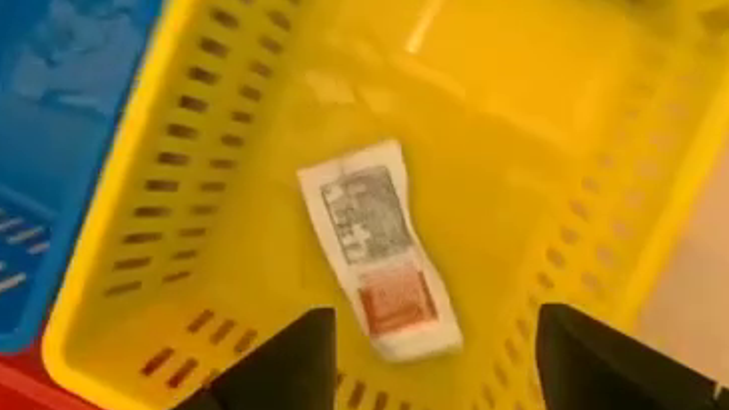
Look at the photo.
The correct sideways move for the gripper to avoid the white printed packet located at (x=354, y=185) is to the right.
Which way the yellow slotted plastic tray located at (x=518, y=13) moves to reach the white printed packet, left or right in the image: left.
Toward the white printed packet, the yellow slotted plastic tray located at (x=518, y=13) must move in the image in this vertical direction: down.
